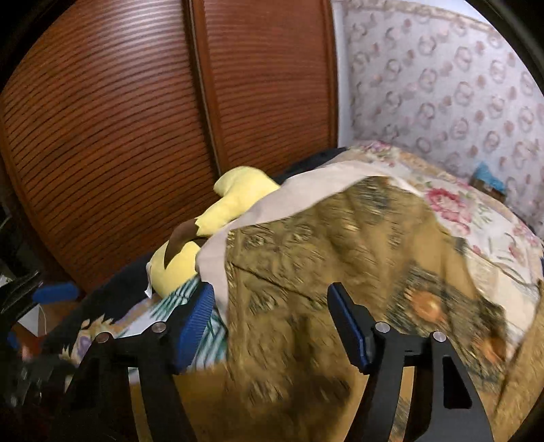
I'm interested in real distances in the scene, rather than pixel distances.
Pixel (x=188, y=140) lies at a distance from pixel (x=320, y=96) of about 67 cm.
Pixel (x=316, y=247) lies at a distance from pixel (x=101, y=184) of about 60 cm.
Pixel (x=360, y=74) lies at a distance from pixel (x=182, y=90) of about 168 cm.
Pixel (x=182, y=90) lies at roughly 49 cm from the camera.
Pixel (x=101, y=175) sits 44 cm from the camera.
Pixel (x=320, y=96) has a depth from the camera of 85 cm.
